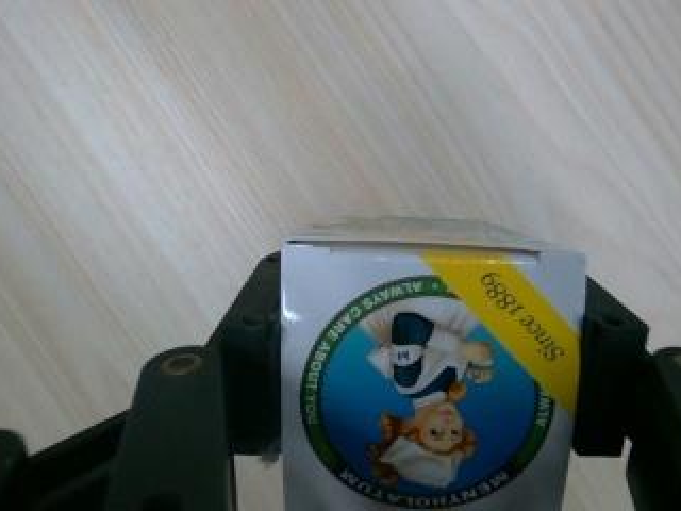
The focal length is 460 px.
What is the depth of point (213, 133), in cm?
17.2
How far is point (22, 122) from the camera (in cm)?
16.7
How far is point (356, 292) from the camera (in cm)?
7.1
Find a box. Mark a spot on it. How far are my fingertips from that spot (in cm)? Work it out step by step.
Where the fingertips would meet: pixel (408, 282), depth ≈ 11.2 cm
Box: pixel (433, 305), depth ≈ 7.1 cm
Forward = object depth - fingertip depth = 7.1 - 11.2 = -4.1 cm
Right of the fingertips ≈ 0.1 cm
Down from the fingertips ≈ 0.1 cm
Distance = √(forward² + right² + down²) = √((-4.1)² + 0.1² + 0.1²) = 4.1 cm
